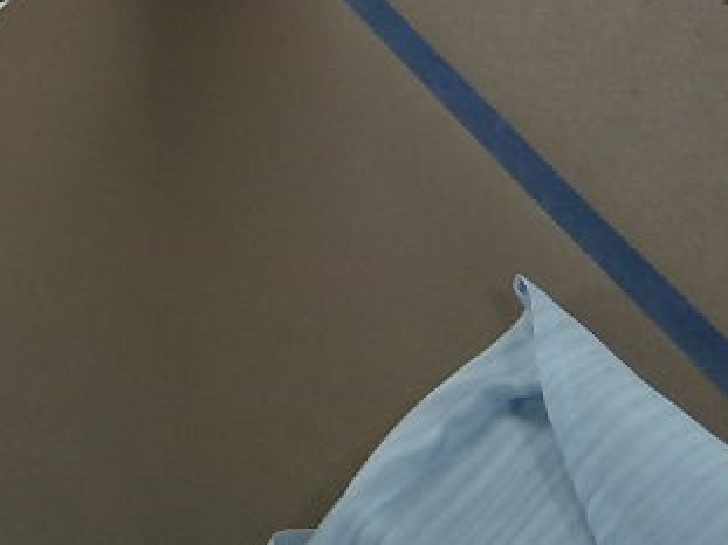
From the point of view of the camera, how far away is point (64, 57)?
41.0 centimetres

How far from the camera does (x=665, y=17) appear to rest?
31.6cm

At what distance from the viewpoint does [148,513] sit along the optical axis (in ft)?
1.045

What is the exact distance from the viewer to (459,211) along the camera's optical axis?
1.039 ft

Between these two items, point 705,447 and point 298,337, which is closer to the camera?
point 705,447

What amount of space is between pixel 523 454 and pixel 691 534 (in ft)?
0.155

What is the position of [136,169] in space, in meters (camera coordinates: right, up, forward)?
(-0.079, 0.036, 0.373)

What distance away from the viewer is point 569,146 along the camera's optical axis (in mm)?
312

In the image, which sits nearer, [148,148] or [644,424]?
[644,424]

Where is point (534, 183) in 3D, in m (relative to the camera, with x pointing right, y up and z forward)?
(0.049, 0.026, 0.311)

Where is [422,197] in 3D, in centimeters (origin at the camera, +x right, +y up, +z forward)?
(1.8, 2.3, 32.4)

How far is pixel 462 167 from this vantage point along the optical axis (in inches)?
12.70

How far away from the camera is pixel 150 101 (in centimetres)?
38.3

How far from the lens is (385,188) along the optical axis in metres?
0.330

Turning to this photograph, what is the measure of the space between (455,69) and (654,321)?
10.5cm

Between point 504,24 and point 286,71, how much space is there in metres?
0.076

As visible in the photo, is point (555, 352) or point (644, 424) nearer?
point (644, 424)

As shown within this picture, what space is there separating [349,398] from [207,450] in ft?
0.153

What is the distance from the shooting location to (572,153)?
31.0cm

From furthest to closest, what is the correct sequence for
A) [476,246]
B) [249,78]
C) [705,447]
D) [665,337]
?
[249,78], [476,246], [665,337], [705,447]

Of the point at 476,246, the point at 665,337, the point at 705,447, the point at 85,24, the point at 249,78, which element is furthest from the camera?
the point at 85,24

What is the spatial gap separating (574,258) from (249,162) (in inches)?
4.58

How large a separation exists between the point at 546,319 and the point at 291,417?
7.8cm
